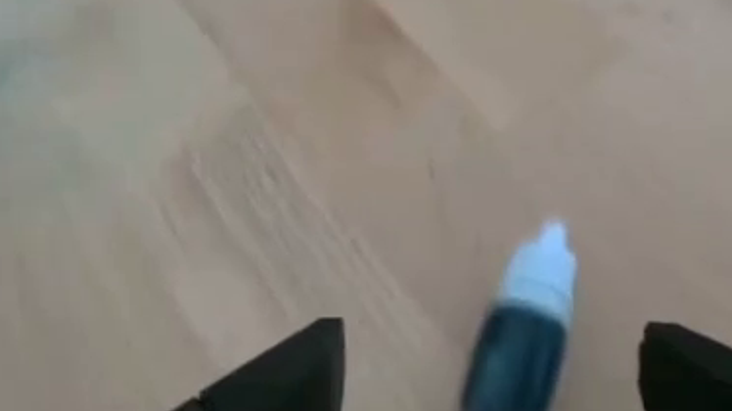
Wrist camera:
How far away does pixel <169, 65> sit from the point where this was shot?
Maybe 0.191 m.

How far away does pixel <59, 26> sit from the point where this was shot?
Maybe 0.201 m.

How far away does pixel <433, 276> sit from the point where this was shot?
Maybe 0.153 m.

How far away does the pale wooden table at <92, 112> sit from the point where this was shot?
Maybe 0.185 m.

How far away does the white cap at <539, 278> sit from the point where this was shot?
Maybe 0.144 m.

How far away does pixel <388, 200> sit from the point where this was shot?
Maybe 0.164 m.

